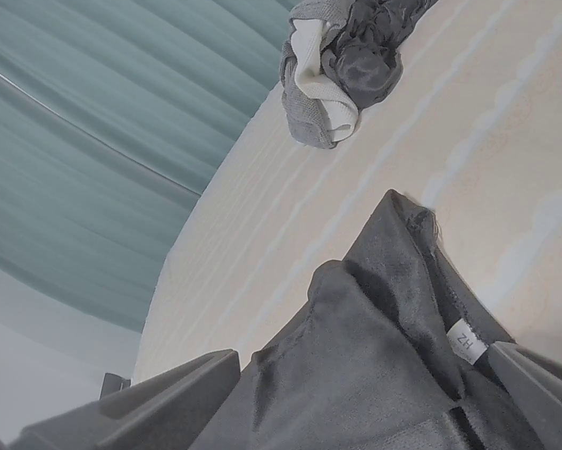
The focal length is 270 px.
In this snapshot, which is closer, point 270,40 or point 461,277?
point 461,277

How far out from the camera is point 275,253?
1.076 feet

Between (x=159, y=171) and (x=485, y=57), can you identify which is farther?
(x=159, y=171)

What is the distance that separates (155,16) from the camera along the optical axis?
1231 mm

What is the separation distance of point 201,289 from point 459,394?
53.6 centimetres

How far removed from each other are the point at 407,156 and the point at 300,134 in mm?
204

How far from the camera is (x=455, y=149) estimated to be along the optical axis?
0.155 meters

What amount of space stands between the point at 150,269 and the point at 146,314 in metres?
0.559

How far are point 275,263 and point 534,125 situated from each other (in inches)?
10.77

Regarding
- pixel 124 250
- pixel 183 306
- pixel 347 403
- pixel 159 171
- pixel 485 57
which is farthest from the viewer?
pixel 124 250

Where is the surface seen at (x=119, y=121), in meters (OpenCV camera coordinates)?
(-0.979, -0.581, 1.525)

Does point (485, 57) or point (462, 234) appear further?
point (485, 57)

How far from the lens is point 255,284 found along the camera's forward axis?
1.116 ft

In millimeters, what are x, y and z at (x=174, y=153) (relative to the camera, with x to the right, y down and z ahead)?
(-662, -421, 1667)

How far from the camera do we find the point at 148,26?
125.7 cm

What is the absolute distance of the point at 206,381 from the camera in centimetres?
7.9

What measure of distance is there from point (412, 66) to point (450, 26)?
0.217ft

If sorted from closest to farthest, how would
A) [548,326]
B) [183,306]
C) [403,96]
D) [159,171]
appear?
[548,326] < [403,96] < [183,306] < [159,171]

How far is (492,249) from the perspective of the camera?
109 millimetres

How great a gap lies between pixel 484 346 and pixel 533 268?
0.042m

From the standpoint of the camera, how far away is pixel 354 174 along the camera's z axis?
25.4cm

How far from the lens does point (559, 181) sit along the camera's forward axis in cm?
8.6

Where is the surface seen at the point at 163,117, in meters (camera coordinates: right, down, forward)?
(-0.703, -0.601, 1.545)
